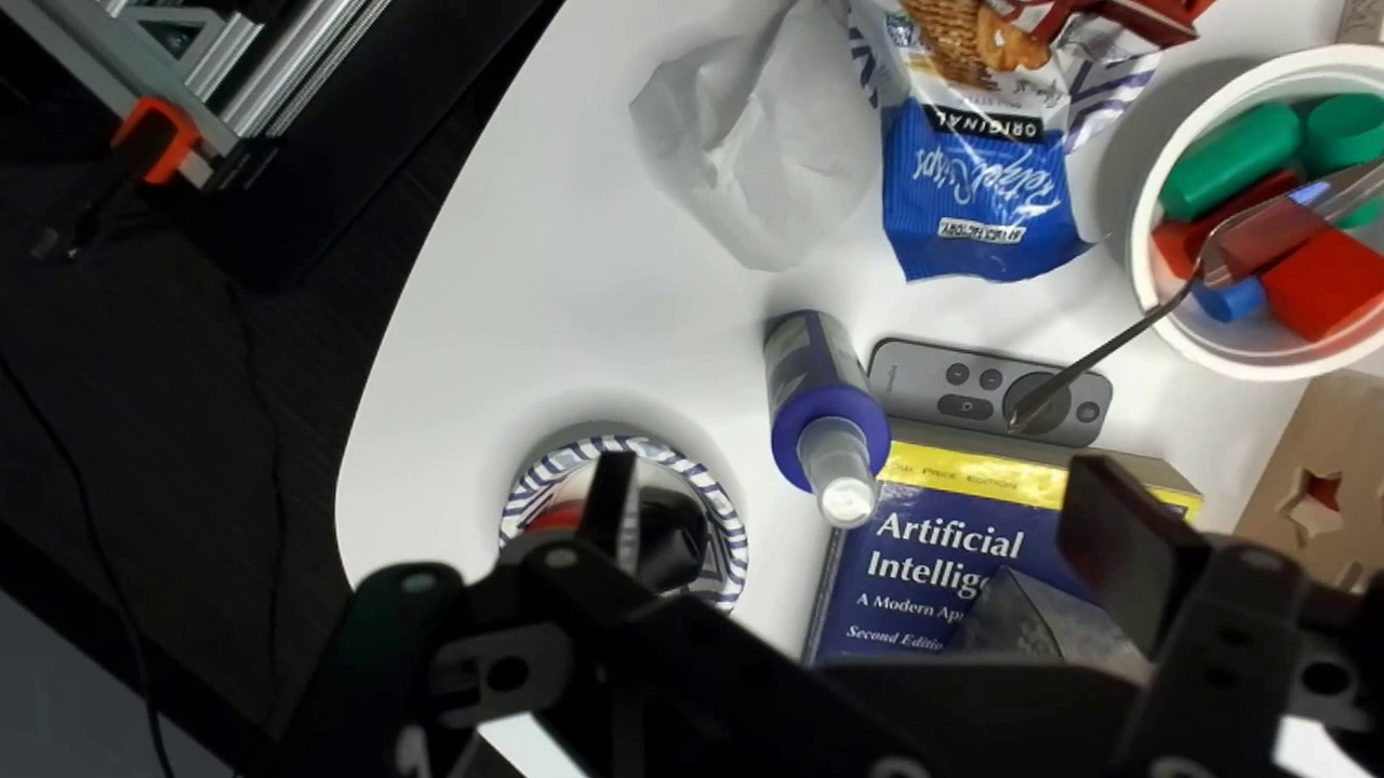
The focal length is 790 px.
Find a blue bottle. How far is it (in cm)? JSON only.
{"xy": [825, 408], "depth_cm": 32.5}
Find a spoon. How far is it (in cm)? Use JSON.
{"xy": [1243, 254], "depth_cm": 39.6}
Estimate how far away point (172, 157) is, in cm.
40.0
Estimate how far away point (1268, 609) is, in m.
0.101
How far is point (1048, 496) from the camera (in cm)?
43.9
